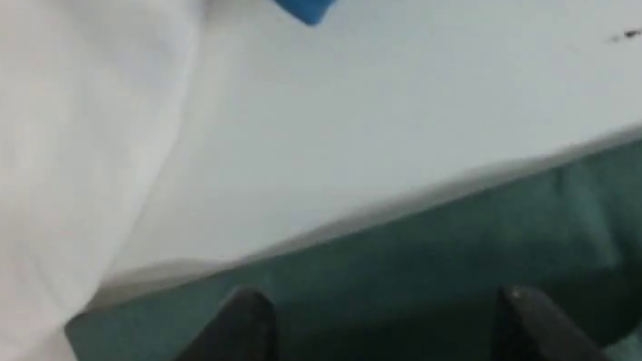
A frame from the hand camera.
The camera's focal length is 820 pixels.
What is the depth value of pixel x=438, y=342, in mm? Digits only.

205

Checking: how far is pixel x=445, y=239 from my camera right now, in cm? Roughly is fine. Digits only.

20

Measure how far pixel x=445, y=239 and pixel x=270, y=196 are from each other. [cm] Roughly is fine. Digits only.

5

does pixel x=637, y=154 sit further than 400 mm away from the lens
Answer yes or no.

no

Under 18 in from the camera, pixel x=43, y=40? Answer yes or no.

yes

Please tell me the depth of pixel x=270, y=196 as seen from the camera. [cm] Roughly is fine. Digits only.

21

